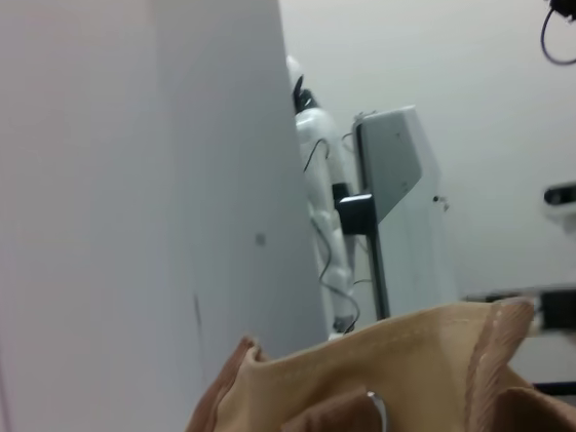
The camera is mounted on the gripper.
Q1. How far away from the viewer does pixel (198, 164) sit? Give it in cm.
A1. Roughly 92.9 cm.

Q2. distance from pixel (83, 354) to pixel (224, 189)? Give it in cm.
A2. Roughly 37.9 cm.

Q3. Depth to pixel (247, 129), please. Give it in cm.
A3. Roughly 107.0 cm.

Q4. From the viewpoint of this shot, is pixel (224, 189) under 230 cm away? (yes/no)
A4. Yes.

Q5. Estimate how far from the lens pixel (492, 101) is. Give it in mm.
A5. Roughly 2509 mm.

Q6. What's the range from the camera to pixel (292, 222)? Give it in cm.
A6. Roughly 117.9 cm.

